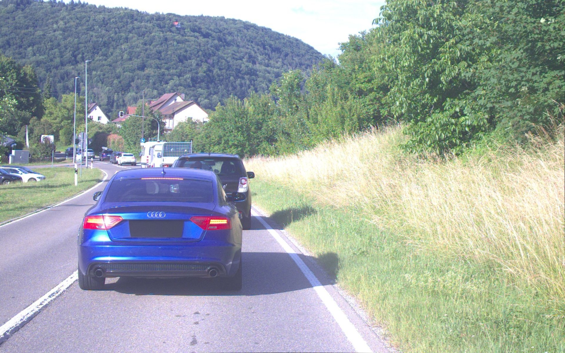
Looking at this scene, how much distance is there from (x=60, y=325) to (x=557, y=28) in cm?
1440

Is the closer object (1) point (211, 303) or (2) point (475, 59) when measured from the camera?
(1) point (211, 303)

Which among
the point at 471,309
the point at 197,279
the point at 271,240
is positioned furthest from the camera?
the point at 271,240

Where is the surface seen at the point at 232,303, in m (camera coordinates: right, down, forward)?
(-0.51, 1.36, 10.61)

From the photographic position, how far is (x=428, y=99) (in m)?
29.2

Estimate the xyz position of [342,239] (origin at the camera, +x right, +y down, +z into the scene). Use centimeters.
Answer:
(100, 107, 1627)

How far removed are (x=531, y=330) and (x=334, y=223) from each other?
1172 centimetres

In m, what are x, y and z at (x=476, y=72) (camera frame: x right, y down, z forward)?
(5.21, -2.65, 26.82)

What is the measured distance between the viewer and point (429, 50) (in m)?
27.0

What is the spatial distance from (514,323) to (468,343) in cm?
91

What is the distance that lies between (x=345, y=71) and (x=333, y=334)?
171 ft

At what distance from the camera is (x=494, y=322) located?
26.2 ft

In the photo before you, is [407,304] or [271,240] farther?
[271,240]

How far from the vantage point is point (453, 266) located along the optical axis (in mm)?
12818

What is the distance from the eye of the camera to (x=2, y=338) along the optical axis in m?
8.43

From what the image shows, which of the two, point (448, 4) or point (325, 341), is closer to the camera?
point (325, 341)

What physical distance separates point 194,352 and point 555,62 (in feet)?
57.2

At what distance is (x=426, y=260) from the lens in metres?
13.3

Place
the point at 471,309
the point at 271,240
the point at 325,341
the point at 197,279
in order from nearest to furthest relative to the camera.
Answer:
the point at 325,341 → the point at 471,309 → the point at 197,279 → the point at 271,240

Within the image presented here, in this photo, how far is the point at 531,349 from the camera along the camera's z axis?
699 centimetres

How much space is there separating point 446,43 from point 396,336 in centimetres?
1988

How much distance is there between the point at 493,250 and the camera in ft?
43.1

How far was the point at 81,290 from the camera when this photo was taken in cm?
1114
